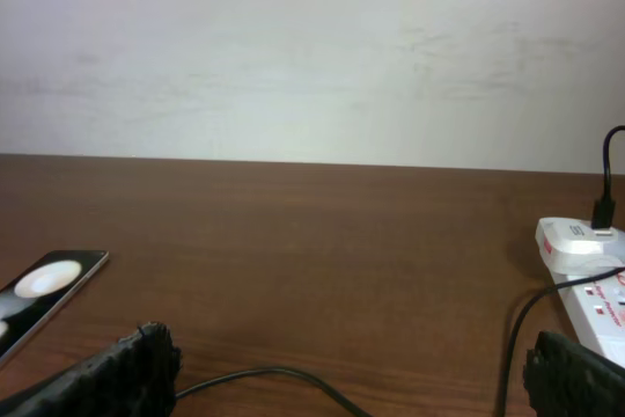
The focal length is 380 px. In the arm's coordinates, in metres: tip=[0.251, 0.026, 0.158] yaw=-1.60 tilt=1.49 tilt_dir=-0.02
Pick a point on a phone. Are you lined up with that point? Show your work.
Phone: pixel (30, 299)
Spot straight below the gripper: below the picture
Gap right in the picture: about -0.318 m
Gap up in the picture: about 0.199 m
Picture right, in the arm's axes = (cos(yaw), sin(yaw)) = (cos(-1.60), sin(-1.60)) = (-0.029, -1.000)
Picture up, in the arm's axes = (-sin(yaw), cos(yaw)) = (1.000, -0.029)
Move = gap right * picture right + gap up * picture up = -0.318 * (-0.029, -1.000) + 0.199 * (1.000, -0.029) = (0.208, 0.312) m
Goal = tip + move = (0.251, 0.026) + (0.208, 0.312) = (0.459, 0.338) m
Distance to move = sqrt(0.208^2 + 0.312^2) = 0.375 m
Lined up (within 0.02 m)? 0.375 >= 0.02, so no
